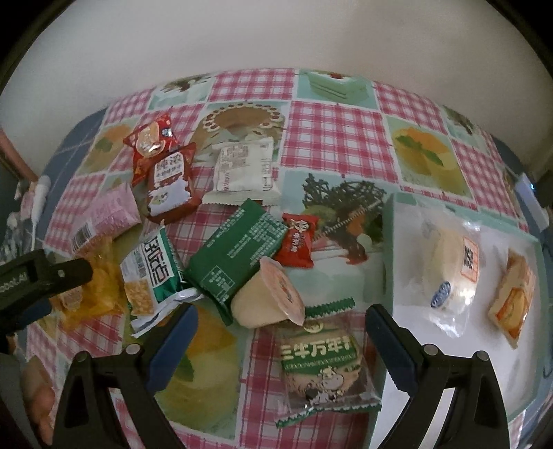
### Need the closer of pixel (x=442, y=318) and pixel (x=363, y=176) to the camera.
Pixel (x=442, y=318)

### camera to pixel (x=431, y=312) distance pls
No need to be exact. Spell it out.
One hundred ten millimetres

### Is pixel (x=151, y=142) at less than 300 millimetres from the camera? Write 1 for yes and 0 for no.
1

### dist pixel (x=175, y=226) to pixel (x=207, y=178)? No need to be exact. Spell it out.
Fifty-seven millimetres

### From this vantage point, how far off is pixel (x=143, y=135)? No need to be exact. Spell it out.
One hundred seventy-five millimetres

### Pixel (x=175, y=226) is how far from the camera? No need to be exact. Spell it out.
One hundred seventy-seven millimetres

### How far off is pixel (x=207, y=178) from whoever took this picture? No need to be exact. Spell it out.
One hundred ninety-six millimetres

